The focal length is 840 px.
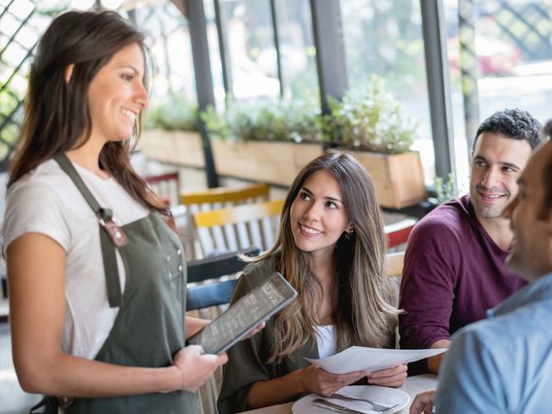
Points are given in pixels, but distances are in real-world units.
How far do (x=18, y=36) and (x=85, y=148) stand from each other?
5688 mm

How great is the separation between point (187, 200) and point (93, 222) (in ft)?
8.77

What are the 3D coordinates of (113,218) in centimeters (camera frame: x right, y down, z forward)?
(-25, 2, 127)

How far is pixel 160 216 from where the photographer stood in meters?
1.37

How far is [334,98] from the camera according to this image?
3.96 meters

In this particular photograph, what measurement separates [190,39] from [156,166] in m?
1.40

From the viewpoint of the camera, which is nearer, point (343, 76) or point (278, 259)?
point (278, 259)

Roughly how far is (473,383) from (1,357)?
13.2 ft

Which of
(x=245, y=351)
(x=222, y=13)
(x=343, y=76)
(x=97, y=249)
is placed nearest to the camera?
(x=97, y=249)

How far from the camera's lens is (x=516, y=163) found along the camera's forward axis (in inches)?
75.3

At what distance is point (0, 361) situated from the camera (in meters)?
4.46

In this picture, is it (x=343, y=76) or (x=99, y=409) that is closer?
(x=99, y=409)

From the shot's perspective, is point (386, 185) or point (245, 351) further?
point (386, 185)

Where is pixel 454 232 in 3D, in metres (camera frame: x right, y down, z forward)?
(0.41, 0.06, 1.90)

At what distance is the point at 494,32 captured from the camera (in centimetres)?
322

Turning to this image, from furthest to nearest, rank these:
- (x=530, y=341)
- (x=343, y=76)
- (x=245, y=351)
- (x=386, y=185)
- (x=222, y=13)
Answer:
(x=222, y=13), (x=343, y=76), (x=386, y=185), (x=245, y=351), (x=530, y=341)

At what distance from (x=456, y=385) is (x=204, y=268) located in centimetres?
145

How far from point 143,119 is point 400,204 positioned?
1.90 metres

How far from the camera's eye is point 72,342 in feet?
4.03

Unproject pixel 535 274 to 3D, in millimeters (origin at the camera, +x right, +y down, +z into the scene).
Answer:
(307, 81, 992)

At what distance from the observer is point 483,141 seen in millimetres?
1938

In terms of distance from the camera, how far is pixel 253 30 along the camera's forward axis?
5.40 meters

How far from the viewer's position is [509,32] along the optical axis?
10.4ft
